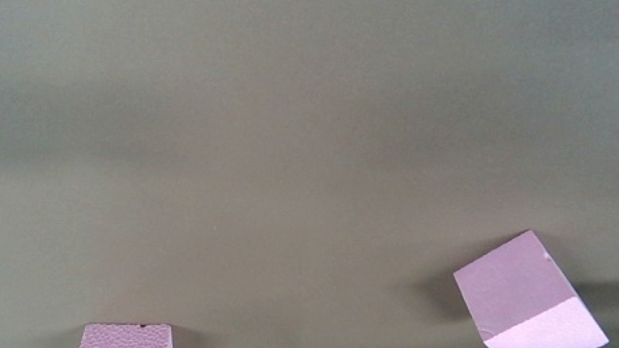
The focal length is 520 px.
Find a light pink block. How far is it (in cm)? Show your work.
Position in the image: (532, 320)
Endpoints: (482, 336), (571, 284)
Size in pixels = √((571 − 482)² + (336 − 284)²) = 103 px
True size ≈ 6.0 cm
Depth = focal length × true size ÷ size in pixels = 520 × 6.0 ÷ 103 = 30.3 cm
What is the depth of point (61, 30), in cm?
24.6
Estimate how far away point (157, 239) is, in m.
0.328
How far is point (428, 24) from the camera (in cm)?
25.7
